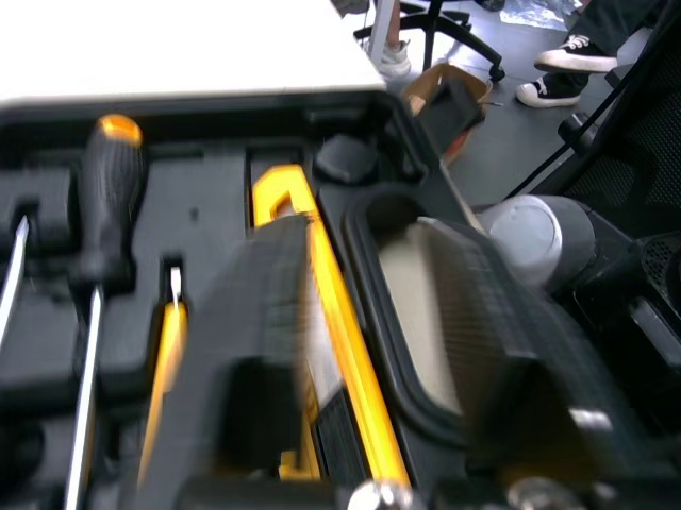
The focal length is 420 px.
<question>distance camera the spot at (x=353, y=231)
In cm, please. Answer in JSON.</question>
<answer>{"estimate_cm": 16.4}</answer>
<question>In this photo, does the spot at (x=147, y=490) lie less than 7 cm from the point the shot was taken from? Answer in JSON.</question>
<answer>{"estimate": true}</answer>
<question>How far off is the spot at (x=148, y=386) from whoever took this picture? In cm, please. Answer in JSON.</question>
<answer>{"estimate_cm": 13.0}</answer>
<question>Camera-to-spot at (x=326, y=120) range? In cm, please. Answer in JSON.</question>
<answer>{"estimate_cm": 21.1}</answer>
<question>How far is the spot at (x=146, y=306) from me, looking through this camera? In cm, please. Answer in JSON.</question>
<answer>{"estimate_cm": 13.9}</answer>
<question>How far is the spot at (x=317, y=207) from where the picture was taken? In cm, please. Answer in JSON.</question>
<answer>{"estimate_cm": 18.0}</answer>
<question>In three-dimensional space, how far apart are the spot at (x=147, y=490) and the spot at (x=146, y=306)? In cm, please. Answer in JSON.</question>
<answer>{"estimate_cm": 10.2}</answer>
